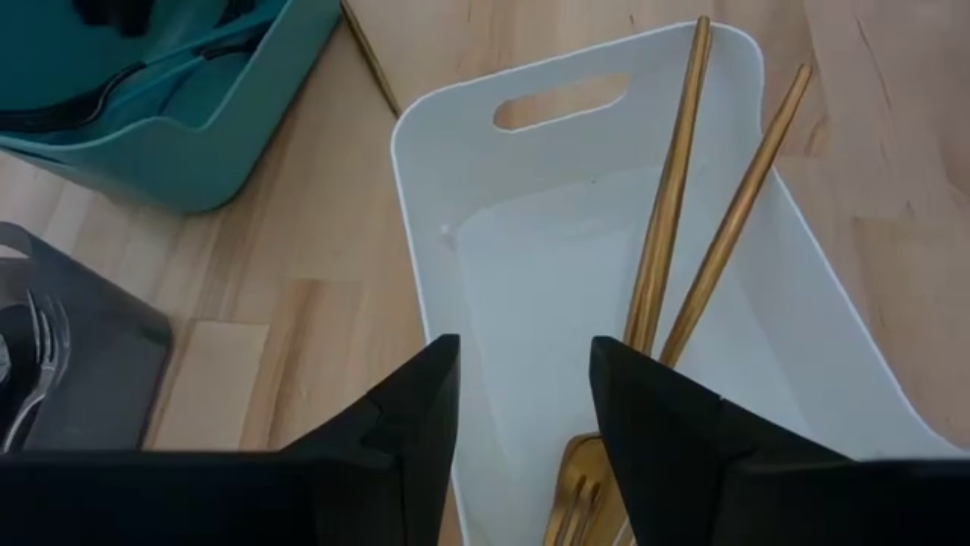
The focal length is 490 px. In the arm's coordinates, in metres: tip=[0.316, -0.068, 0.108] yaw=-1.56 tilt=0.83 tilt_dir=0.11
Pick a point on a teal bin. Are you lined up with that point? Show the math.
Teal bin: pixel (170, 158)
Spot straight below the gripper: (540, 442)
Offset right in the picture: about -0.172 m
Offset up in the picture: about 0.128 m
Picture right, in the arm's axes = (cos(yaw), sin(yaw)) = (cos(-1.56), sin(-1.56)) = (0.011, -1.000)
Picture up, in the arm's axes = (-sin(yaw), cos(yaw)) = (1.000, 0.011)
Move = offset right * picture right + offset up * picture up = -0.172 * (0.011, -1.000) + 0.128 * (1.000, 0.011) = (0.126, 0.173) m
Target = tip + move = (0.316, -0.068) + (0.126, 0.173) = (0.442, 0.105) m
Length of the move = sqrt(0.126^2 + 0.173^2) = 0.214 m
Lined up (within 0.02 m)? 0.214 >= 0.02, so no
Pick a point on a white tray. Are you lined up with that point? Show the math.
White tray: pixel (526, 199)
Spot straight below the gripper: (540, 442)
Offset right in the picture: about -0.001 m
Offset up in the picture: about 0.119 m
Picture right, in the arm's axes = (cos(yaw), sin(yaw)) = (cos(-1.56), sin(-1.56)) = (0.011, -1.000)
Picture up, in the arm's axes = (-sin(yaw), cos(yaw)) = (1.000, 0.011)
Move = offset right * picture right + offset up * picture up = -0.001 * (0.011, -1.000) + 0.119 * (1.000, 0.011) = (0.119, 0.002) m
Target = tip + move = (0.316, -0.068) + (0.119, 0.002) = (0.435, -0.066) m
Length of the move = sqrt(0.119^2 + 0.002^2) = 0.119 m
Lined up (within 0.02 m)? 0.119 >= 0.02, so no
